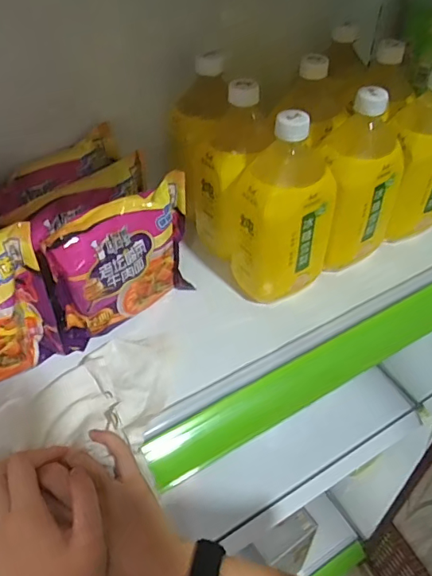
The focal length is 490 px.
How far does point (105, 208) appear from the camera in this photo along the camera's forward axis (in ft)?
1.527

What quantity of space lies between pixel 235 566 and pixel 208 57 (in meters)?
0.493

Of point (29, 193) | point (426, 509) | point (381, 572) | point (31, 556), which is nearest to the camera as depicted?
point (31, 556)

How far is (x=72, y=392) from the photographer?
0.469m

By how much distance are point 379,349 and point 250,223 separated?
539 millimetres

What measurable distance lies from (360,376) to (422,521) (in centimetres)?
38.7

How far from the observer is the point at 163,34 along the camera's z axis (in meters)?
0.643

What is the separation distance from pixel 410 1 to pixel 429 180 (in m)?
0.280

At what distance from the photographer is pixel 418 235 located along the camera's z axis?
60.5 cm

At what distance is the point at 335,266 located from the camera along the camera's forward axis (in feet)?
1.872

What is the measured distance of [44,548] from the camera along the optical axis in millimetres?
350

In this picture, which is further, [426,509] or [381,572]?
[381,572]

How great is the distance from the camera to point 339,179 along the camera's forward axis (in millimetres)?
487

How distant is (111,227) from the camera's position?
0.466 m

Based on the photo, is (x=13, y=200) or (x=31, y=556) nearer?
(x=31, y=556)

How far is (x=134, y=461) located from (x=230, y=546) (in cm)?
74.0

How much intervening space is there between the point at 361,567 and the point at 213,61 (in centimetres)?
138.6

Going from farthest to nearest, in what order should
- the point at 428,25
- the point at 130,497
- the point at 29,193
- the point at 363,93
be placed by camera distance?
the point at 428,25 > the point at 29,193 > the point at 363,93 > the point at 130,497

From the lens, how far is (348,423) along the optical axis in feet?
2.982

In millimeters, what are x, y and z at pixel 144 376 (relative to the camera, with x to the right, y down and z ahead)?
(-70, 86, 482)

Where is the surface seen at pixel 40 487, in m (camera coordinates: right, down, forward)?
(-0.131, 0.149, 0.371)

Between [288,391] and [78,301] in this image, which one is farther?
[288,391]

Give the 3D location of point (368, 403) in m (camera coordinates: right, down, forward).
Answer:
(0.285, 0.216, 0.910)
